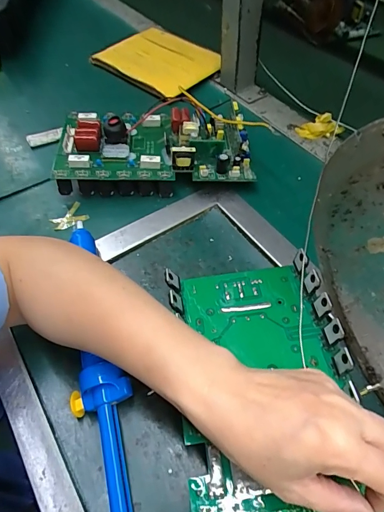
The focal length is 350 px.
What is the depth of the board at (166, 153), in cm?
42.3
